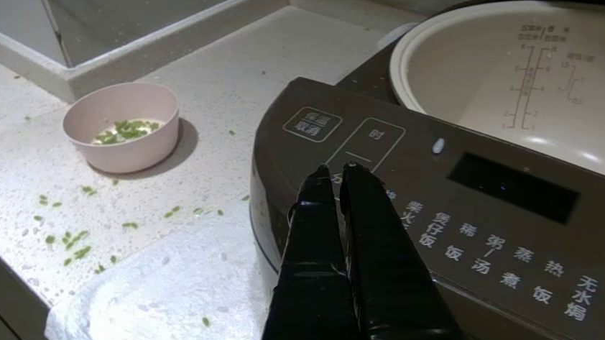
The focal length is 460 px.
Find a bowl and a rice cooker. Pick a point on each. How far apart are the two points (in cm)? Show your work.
Bowl: at (121, 126), depth: about 53.2 cm
Rice cooker: at (492, 229), depth: about 15.2 cm
Gap in the image plane: about 29.5 cm
Depth gap = 53.2 - 15.2 = 38.0 cm
Straight-line distance = sqrt(gap in the image plane^2 + depth gap^2) = sqrt(29.5^2 + 38.0^2) = 48.1 cm
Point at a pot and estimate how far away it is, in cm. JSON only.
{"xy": [599, 99], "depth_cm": 37.4}
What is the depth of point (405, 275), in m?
0.091
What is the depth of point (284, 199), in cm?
17.3
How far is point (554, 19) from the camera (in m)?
0.352
